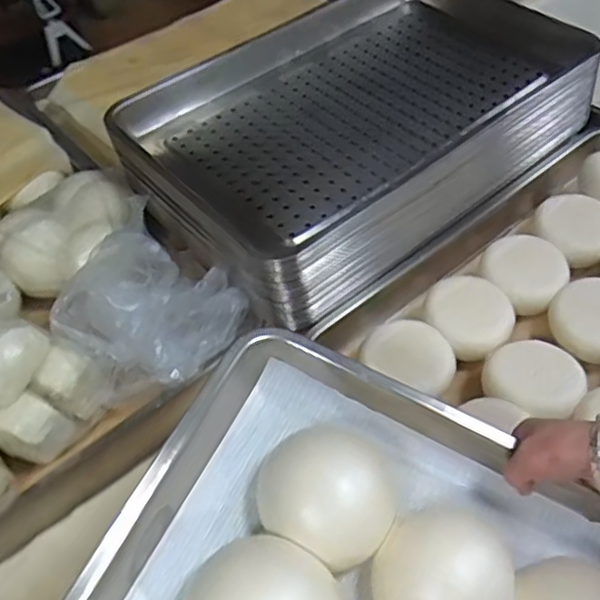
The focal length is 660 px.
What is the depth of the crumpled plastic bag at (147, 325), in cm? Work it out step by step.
Edge pixels: (109, 399), (237, 288)
Real size ≈ 18.9 cm
Apparent size = √((237 - 109)² + (399 - 288)²) = 169 px
Depth = focal length × real size / apparent size = 660 × 18.9 / 169 = 73.8 cm
